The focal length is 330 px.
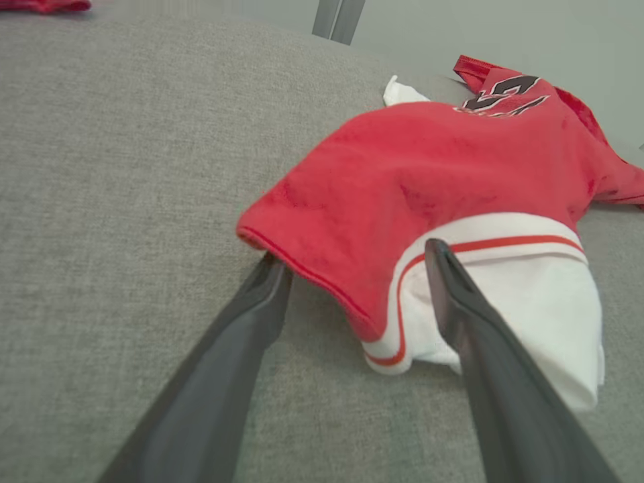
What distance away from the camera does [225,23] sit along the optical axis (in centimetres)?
25.2

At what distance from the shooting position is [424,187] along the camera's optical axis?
116 mm

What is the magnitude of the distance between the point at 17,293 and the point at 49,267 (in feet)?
0.04

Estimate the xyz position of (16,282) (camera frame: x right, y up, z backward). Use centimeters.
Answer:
(-9.3, -1.2, -10.4)

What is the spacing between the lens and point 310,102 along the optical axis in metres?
0.21

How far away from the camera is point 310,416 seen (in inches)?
4.17

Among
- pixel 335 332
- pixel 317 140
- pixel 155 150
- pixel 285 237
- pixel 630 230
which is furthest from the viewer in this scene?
pixel 630 230

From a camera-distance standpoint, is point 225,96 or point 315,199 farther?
point 225,96

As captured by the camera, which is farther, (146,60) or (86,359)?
(146,60)

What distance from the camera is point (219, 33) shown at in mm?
238

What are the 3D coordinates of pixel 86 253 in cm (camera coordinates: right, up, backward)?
(-7.9, -0.4, -11.5)

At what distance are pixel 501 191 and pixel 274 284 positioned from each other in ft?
0.34

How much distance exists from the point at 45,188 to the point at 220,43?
15.9cm

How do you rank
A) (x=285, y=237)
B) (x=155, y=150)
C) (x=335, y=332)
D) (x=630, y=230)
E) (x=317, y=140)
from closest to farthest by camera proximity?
1. (x=285, y=237)
2. (x=335, y=332)
3. (x=155, y=150)
4. (x=317, y=140)
5. (x=630, y=230)

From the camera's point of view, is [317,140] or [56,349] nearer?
[56,349]

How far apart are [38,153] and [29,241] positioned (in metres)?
0.04

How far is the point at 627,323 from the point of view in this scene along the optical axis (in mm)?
175

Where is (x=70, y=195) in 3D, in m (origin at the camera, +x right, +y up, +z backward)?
(-0.092, 0.017, -0.125)

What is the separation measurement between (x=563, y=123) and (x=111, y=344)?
253 millimetres

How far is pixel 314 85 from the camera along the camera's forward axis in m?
0.23

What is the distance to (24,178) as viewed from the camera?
0.12m

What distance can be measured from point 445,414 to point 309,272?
7.9 cm

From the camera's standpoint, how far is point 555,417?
5.4cm
